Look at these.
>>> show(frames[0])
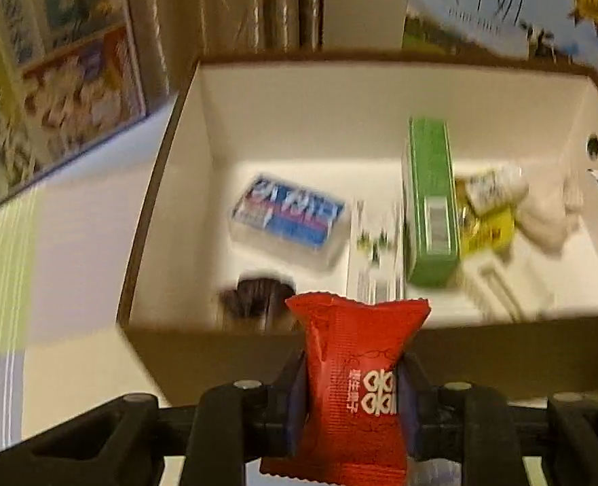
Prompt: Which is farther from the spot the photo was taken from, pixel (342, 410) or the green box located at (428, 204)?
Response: The green box located at (428, 204)

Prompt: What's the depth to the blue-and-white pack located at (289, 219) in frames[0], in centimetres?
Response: ~37.2 cm

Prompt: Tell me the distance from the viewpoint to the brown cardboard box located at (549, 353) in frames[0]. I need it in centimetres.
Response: ~24.0 cm

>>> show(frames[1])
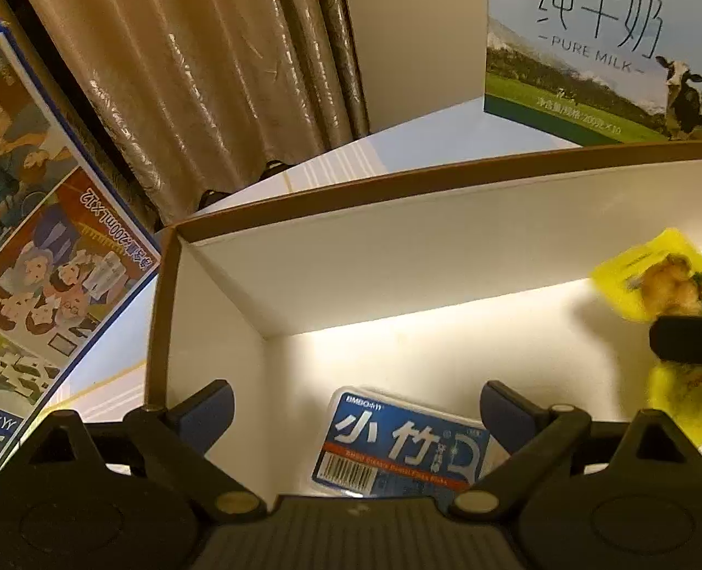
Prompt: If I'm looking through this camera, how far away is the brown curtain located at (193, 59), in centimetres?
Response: ~94.2 cm

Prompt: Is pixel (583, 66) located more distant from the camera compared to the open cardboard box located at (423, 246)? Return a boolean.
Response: True

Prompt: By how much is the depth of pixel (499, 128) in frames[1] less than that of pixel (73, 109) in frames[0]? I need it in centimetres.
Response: 11.8 cm

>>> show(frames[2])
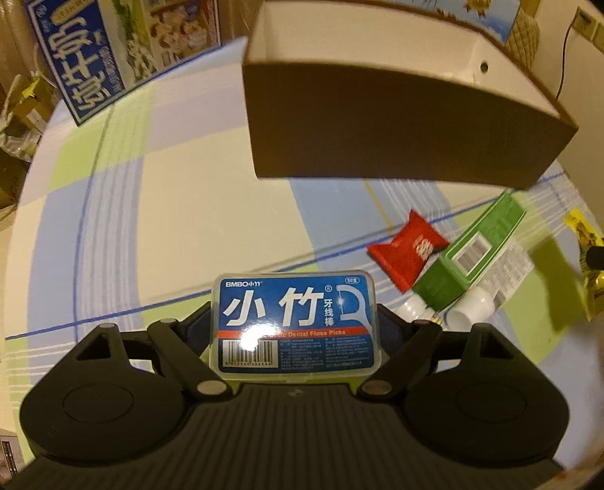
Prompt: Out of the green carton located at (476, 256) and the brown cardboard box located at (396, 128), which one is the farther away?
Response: The brown cardboard box

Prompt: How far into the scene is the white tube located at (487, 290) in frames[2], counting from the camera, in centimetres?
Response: ~18.1 cm

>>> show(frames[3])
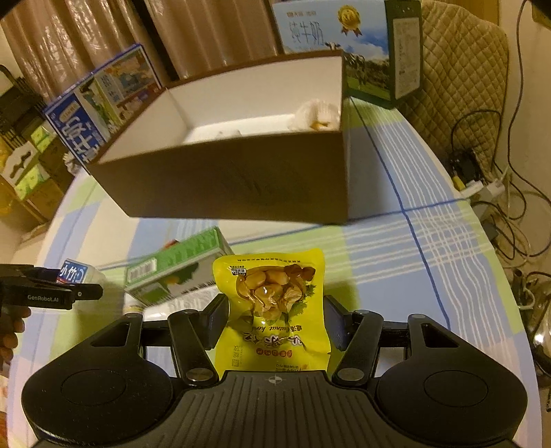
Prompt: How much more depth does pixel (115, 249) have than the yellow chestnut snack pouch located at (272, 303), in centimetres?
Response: ~20.1 cm

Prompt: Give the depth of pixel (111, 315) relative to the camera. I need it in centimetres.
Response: ~27.8 cm

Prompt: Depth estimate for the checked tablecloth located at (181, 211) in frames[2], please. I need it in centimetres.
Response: ~23.5 cm

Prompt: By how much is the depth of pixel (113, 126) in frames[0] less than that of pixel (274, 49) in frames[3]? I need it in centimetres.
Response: 59.0 cm

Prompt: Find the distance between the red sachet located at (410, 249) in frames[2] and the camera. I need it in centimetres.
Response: ~20.6 cm

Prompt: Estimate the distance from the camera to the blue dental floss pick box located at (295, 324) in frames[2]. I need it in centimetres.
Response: ~12.7 cm

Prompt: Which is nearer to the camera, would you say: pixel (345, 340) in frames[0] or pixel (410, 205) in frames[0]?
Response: Pixel (345, 340) in frames[0]

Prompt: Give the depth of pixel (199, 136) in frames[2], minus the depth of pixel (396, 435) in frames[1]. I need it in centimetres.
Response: 10.1 cm

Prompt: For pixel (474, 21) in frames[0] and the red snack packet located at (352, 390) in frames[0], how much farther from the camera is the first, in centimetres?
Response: ~33.1 cm

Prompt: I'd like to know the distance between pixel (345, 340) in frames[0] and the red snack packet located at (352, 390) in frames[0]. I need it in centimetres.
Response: ~1.5 cm

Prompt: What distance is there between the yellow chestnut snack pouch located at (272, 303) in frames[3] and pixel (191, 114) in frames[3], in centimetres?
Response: ~46.2 cm

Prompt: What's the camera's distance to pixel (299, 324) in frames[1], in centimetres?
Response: ~24.0 cm

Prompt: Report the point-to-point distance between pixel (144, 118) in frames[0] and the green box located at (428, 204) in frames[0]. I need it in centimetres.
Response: ~32.3 cm

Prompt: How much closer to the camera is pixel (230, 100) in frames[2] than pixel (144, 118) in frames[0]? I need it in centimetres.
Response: 19.4 cm

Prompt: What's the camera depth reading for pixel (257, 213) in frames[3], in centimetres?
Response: ~29.2 cm

